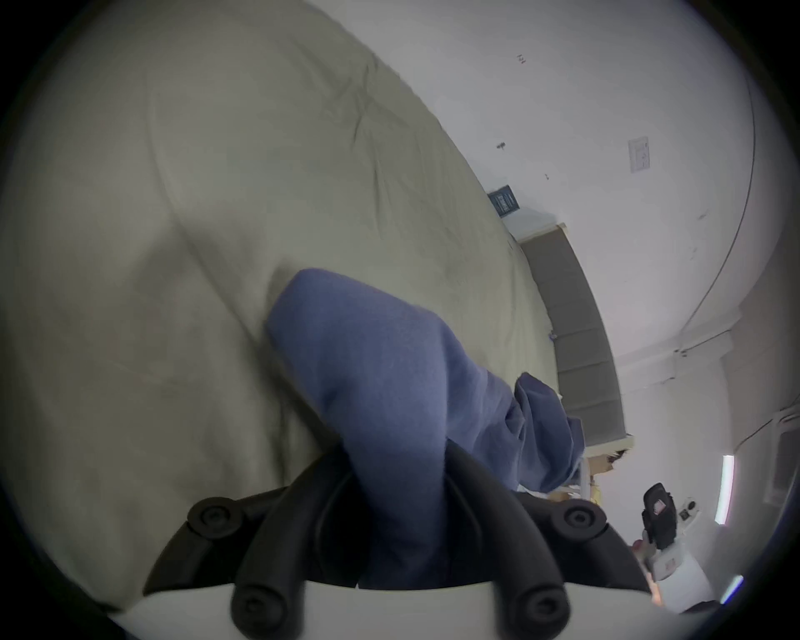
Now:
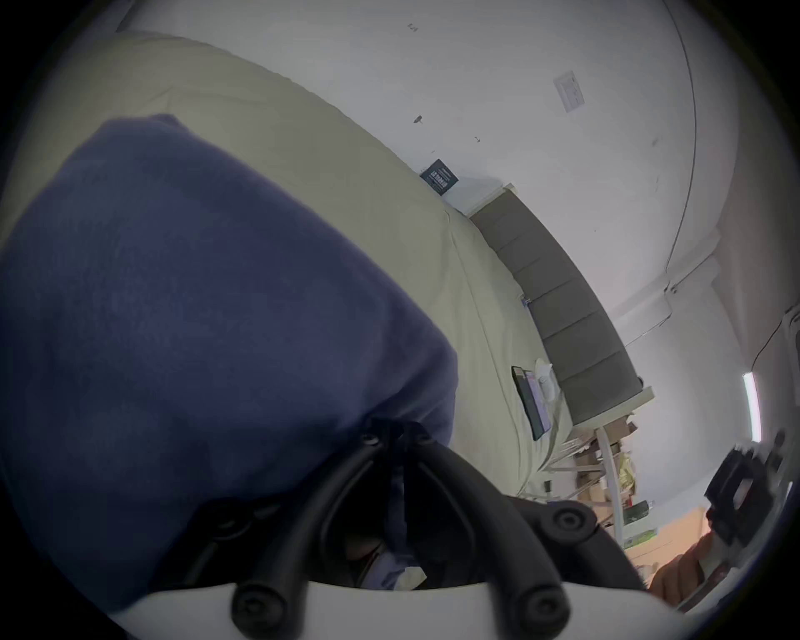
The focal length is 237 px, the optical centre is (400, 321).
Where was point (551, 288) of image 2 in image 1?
[575, 331]
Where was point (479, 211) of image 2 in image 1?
[529, 241]
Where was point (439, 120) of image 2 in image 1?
[519, 151]
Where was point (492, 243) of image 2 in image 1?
[535, 275]
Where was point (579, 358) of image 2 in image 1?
[582, 396]
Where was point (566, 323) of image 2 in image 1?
[579, 363]
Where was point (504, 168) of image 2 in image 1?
[562, 207]
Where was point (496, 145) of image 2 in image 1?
[561, 185]
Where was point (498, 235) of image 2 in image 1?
[542, 269]
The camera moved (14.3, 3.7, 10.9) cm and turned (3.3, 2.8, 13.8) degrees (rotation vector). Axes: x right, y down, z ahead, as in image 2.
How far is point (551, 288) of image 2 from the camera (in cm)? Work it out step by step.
Match in image 1: (575, 331)
Lens distortion: too large to triangulate
Estimated depth: about 79.5 cm
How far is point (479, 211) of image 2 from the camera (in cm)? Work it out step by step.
Match in image 1: (529, 241)
Lens distortion: too large to triangulate
Estimated depth: about 114.8 cm
